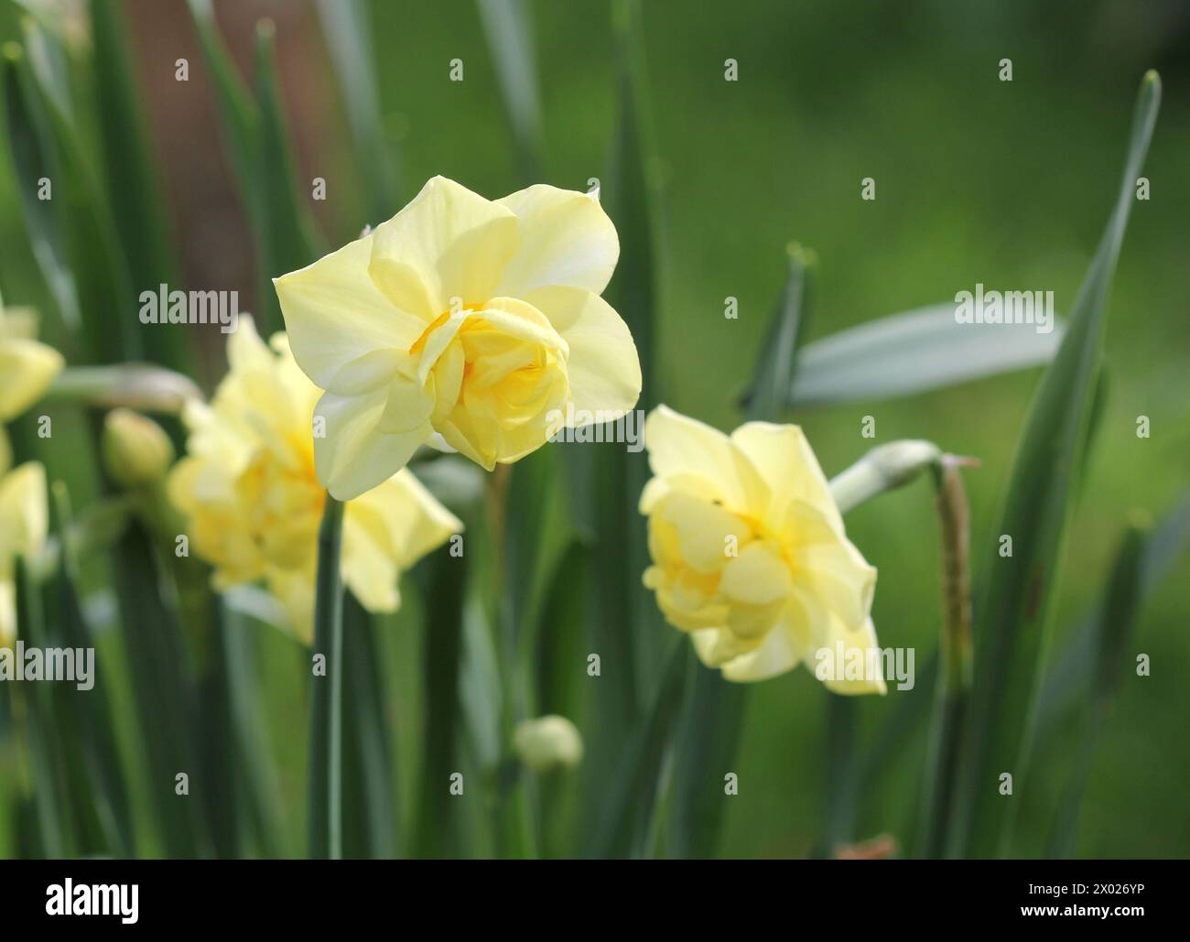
| camera-nearest of point (1059,433) and the daffodil petal at (341,314) | The daffodil petal at (341,314). |
| the green leaf at (1040,536) distance to camera | 15.1 in. |
| point (544,216) depth from viewpoint | 12.4 in. |
| the green leaf at (1040,536) → the daffodil petal at (341,314) length | 5.9 in. |
